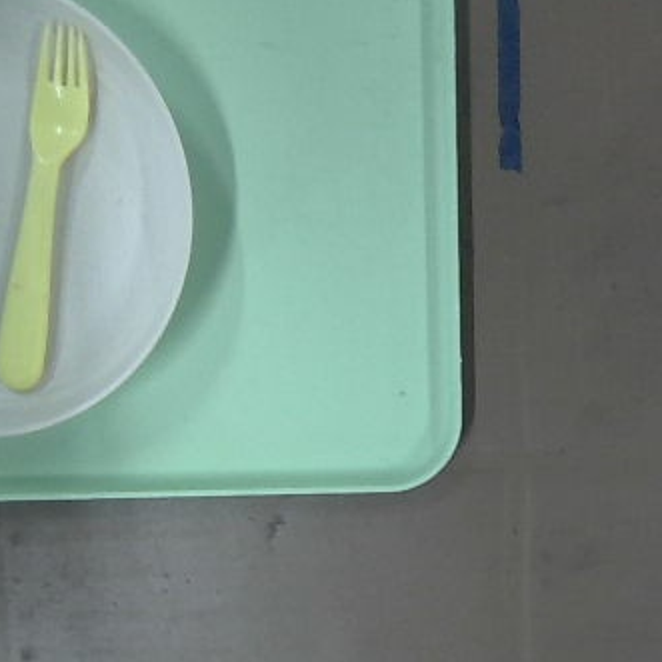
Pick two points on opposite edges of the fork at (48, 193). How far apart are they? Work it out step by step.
Actual size ≈ 16.3 cm
Edge pixels: (20, 391), (72, 29)
Apparent size = √((72 - 20)² + (391 - 29)²) = 366 px
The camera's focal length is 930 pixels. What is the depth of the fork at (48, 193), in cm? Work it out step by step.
Depth = focal length × actual size / apparent size = 930 × 16.3 / 366 = 41.4 cm
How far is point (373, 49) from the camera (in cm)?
42.0
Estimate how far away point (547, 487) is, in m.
0.45
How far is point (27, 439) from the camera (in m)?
0.44
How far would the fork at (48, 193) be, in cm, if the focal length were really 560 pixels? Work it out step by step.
Depth = focal length × actual size / apparent size = 560 × 16.3 / 366 = 24.9 cm
